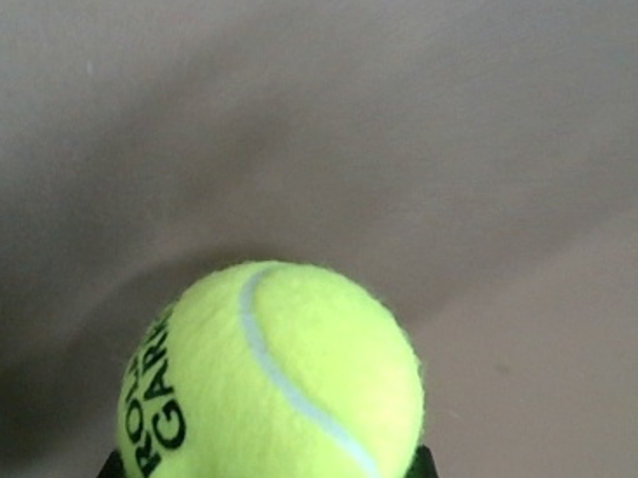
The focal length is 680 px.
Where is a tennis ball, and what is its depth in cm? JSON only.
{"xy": [270, 404], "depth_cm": 13.4}
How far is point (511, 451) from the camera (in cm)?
24.0
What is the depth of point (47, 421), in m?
0.202
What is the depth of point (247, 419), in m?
0.134
